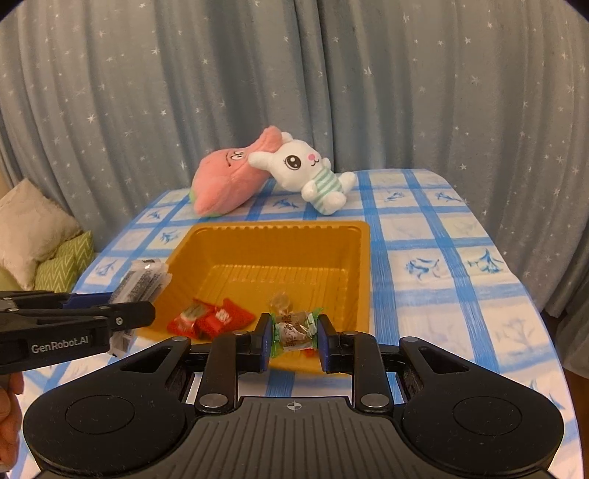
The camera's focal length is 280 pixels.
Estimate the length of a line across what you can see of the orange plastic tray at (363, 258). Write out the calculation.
True span ≈ 13.1 cm
Edges: (251, 222), (255, 314)
Span in pixels = √((255 - 251)² + (314 - 222)²) = 92 px
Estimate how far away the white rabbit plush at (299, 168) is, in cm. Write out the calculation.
True span ≈ 15.4 cm
Edges: (273, 152), (346, 199)
Span in pixels = √((346 - 273)² + (199 - 152)²) = 87 px
Depth = focal length · true span / span in pixels = 280 · 15.4 / 87 = 49.6 cm
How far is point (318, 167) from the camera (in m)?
0.483
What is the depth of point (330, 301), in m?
0.346
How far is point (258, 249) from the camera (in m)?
0.404
